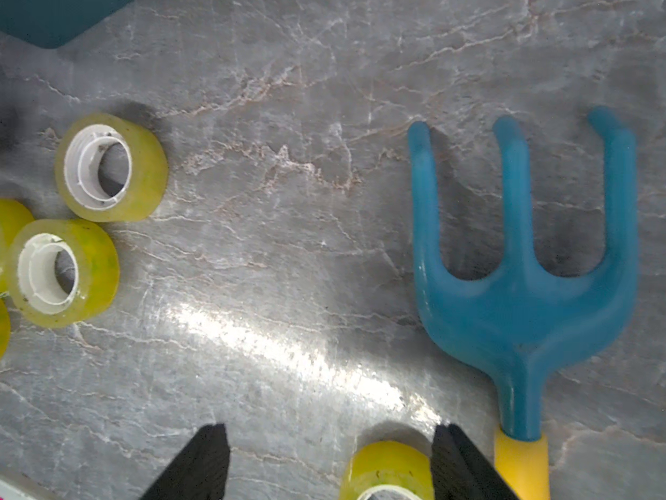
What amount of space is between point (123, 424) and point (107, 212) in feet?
0.336

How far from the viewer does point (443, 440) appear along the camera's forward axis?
0.294ft

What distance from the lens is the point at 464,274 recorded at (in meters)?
0.151

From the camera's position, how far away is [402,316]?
0.512ft

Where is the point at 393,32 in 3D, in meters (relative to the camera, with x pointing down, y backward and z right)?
(-0.084, -0.148, 0.025)

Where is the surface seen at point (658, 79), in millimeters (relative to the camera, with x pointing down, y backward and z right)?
(-59, -135, 120)

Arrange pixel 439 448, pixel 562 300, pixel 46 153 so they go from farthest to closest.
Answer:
pixel 46 153, pixel 562 300, pixel 439 448

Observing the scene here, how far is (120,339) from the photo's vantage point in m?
0.180

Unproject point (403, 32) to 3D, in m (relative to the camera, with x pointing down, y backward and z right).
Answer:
(-0.083, -0.148, 0.029)

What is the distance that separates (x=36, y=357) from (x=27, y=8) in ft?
0.517

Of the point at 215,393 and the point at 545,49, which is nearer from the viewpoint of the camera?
the point at 545,49

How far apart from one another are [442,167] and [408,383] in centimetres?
8.7

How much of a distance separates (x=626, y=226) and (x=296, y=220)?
0.119 m

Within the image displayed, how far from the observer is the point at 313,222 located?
0.159 metres

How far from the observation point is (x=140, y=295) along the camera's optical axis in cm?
17.7

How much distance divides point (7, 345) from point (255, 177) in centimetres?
16.6

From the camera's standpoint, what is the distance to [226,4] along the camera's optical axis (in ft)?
0.522

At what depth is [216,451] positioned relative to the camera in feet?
0.280

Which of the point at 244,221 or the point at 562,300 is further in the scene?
the point at 244,221

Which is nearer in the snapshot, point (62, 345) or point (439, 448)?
point (439, 448)

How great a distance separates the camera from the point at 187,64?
164mm

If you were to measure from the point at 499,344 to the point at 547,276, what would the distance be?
0.027m

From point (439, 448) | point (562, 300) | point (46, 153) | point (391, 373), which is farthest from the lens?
point (46, 153)
